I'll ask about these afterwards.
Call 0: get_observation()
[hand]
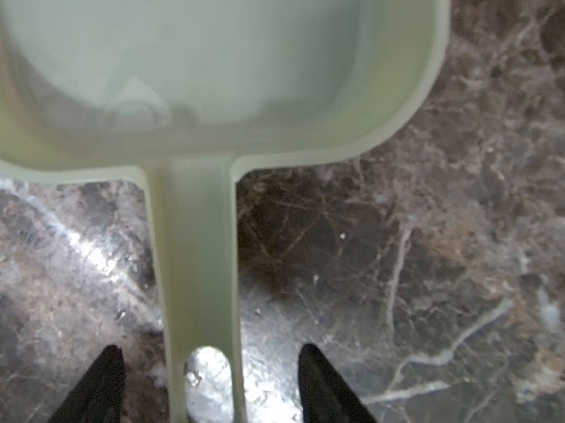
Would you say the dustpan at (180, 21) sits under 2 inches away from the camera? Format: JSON {"answer": false}
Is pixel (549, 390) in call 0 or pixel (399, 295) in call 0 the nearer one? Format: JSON {"answer": "pixel (399, 295) in call 0"}
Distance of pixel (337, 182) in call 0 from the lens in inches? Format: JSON {"answer_in": 4.3}
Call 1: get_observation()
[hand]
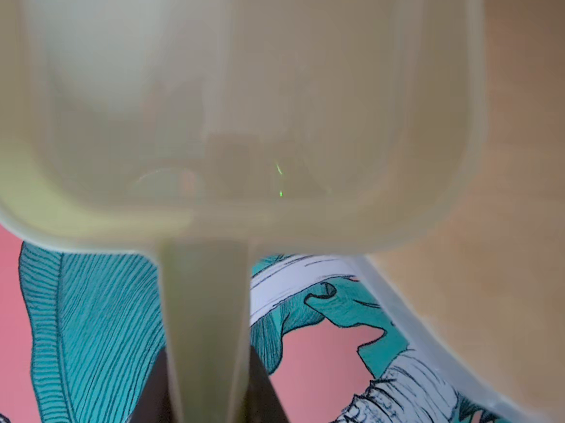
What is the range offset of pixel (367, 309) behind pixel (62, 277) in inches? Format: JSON {"answer_in": 3.1}
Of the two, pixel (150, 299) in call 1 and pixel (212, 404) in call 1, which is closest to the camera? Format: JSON {"answer": "pixel (212, 404) in call 1"}
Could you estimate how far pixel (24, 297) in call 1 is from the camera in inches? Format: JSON {"answer_in": 14.1}
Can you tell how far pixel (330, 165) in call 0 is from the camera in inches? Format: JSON {"answer_in": 4.2}
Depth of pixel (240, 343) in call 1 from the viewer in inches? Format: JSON {"answer_in": 3.0}
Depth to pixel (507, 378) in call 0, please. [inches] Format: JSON {"answer_in": 5.6}
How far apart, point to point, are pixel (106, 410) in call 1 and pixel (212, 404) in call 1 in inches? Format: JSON {"answer_in": 14.6}
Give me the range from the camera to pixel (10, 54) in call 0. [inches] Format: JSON {"answer_in": 3.0}
